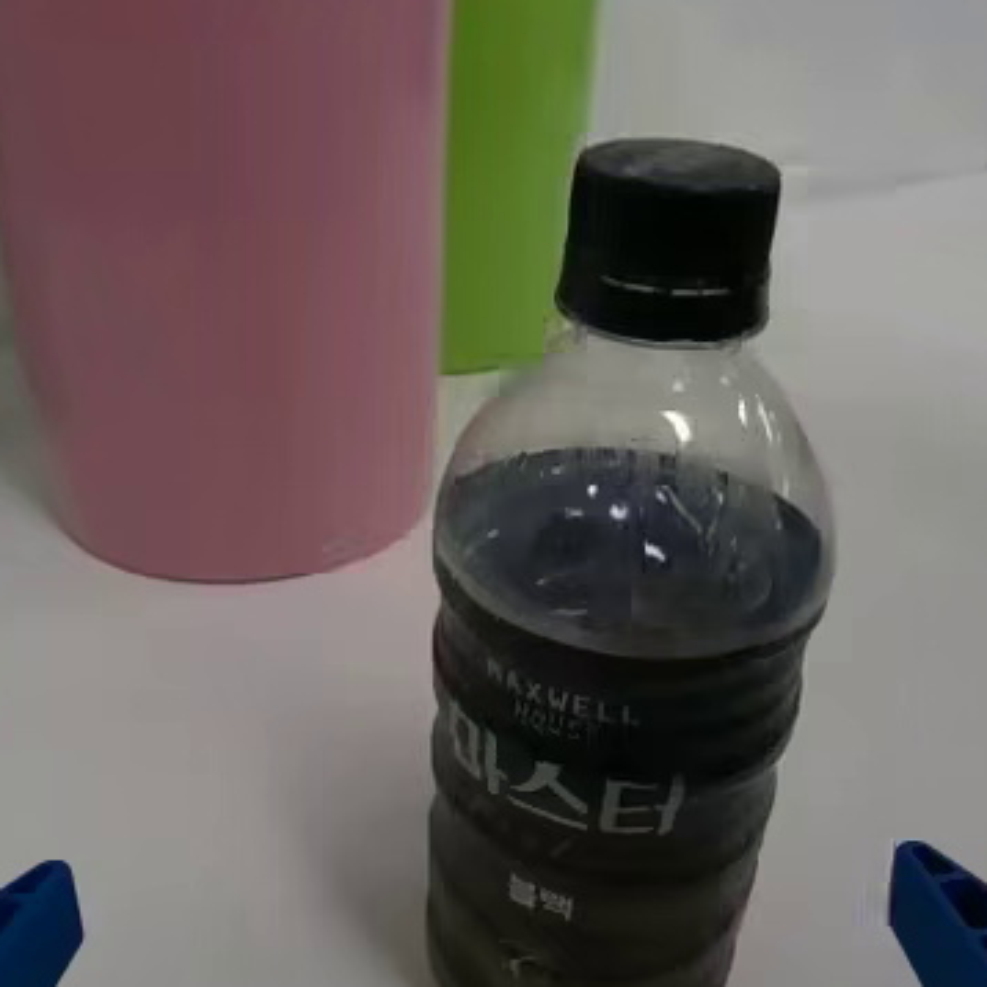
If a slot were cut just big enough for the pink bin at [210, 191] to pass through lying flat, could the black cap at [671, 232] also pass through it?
Yes
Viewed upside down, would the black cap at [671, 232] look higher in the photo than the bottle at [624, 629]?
No
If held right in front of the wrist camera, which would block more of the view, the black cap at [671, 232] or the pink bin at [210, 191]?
The pink bin
